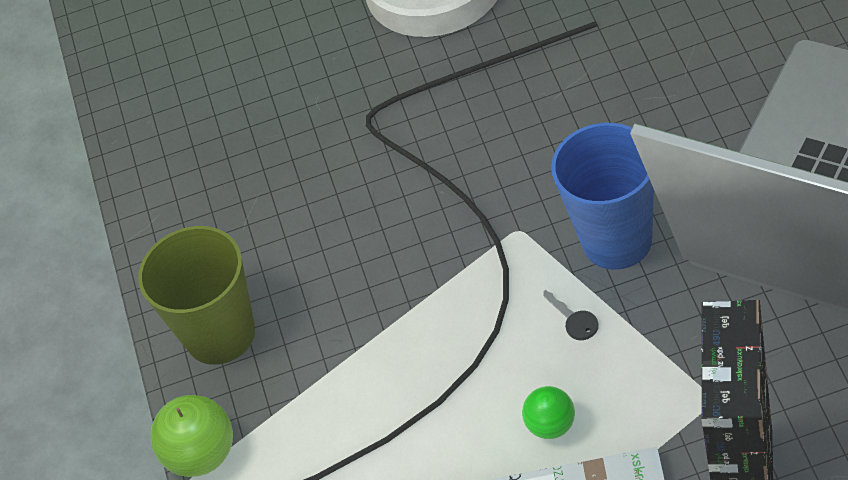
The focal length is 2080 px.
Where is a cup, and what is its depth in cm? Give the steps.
Pixel: (604, 177)
Edge pixels: (583, 127), (633, 265)
Span in pixels = √((633 − 583)² + (265 − 127)²) = 147 px
Actual span ≈ 12.0 cm
Depth = focal length × actual span / span in pixels = 2080 × 12.0 / 147 = 169.8 cm
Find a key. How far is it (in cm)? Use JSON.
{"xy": [575, 319], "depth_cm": 162.7}
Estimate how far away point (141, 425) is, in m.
2.684
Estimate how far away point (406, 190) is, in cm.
174.1
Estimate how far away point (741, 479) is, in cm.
141.8
